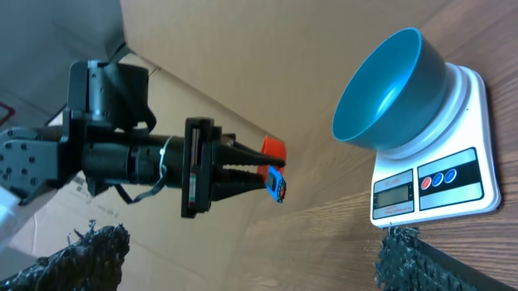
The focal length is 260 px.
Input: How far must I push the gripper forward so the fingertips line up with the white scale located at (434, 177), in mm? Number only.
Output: 179
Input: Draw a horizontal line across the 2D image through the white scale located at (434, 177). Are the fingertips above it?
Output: no
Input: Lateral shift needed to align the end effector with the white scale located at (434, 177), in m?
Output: 0.196 to the right
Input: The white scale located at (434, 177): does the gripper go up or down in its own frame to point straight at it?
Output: down
